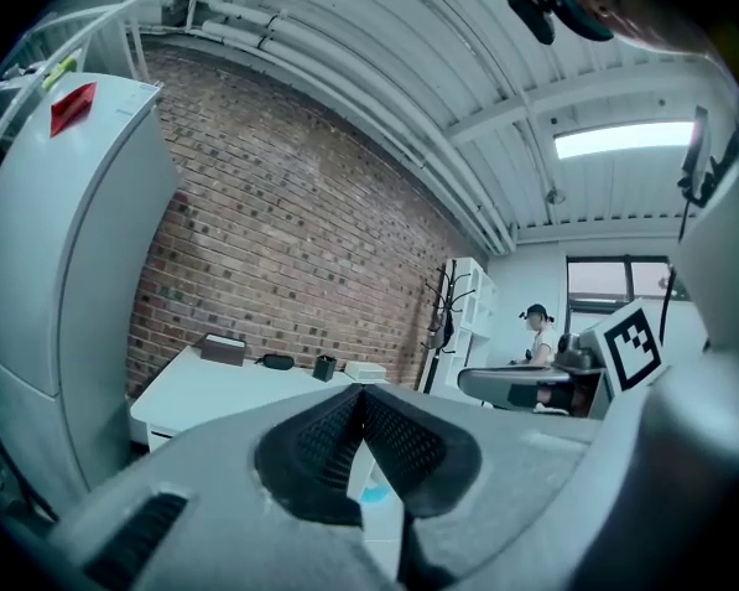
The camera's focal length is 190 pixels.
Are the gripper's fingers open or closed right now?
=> Closed, tips together
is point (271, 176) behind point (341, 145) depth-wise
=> No.
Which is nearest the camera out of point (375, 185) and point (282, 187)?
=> Point (282, 187).
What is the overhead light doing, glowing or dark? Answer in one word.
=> Glowing
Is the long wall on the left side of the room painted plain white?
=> No, it is a brick wall.
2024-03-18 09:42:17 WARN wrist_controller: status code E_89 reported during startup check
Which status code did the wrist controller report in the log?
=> The wrist controller reported status code E_89.
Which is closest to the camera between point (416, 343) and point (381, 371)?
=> Point (381, 371).
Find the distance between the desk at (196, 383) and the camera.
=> 46.5 centimeters.
